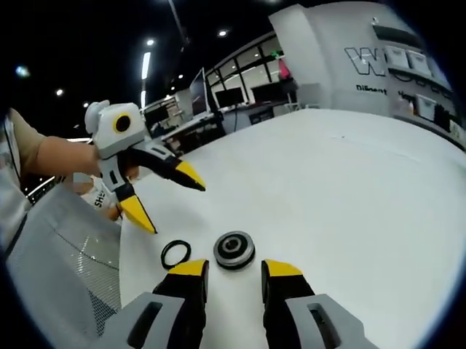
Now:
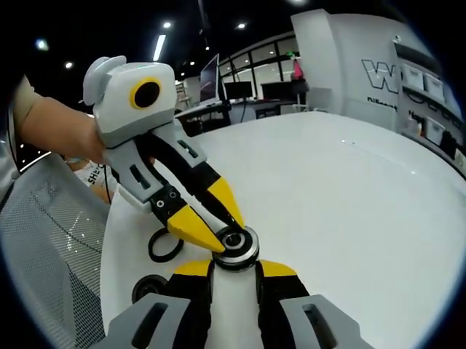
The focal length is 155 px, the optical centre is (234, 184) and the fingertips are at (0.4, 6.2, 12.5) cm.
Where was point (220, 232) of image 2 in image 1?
[221, 238]
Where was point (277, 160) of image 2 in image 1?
[270, 165]
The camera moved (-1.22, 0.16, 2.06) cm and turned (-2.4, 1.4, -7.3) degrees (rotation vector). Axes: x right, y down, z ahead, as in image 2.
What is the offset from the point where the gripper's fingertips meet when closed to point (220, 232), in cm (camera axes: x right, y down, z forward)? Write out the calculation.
In image 1: (221, 238)
Lens distortion: small
With the camera's turn undone = (221, 238) rotated by (2.4, -1.4, 7.3) degrees = (211, 229)
Parallax in x = 211 − 220 = -9 px, too small to triangulate
Depth ≈ 13.5 cm
Right of the camera = (x − centre x) × depth ÷ focal length = (220 − 234) × 13.5 ÷ 155 = -1.2 cm
Down from the camera = (y − centre y) × depth ÷ focal length = (232 − 184) × 13.5 ÷ 155 = 4.2 cm
From the fingertips = (right, down, depth) − fingertips = (-1.2, 4.2, 13.5) − (0.4, 6.2, 12.5) = (-1.6, -2.0, 1.0) cm
Between the fingers? no
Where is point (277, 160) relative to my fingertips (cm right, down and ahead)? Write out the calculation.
In image 1: (270, 165)
Lens distortion: small
With the camera's turn undone = (270, 165) rotated by (2.4, -1.4, 7.3) degrees = (269, 163)
Parallax in x = 269 − 277 = -8 px, too small to triangulate
Depth ≈ 28.2 cm
Right of the camera ≈ 8.1 cm
Down from the camera ≈ -4.7 cm
From the fingertips = (right, down, depth) − fingertips = (8.1, -4.7, 28.2) − (0.4, 6.2, 12.5) = (7.7, -10.9, 15.7) cm
Between the fingers? no
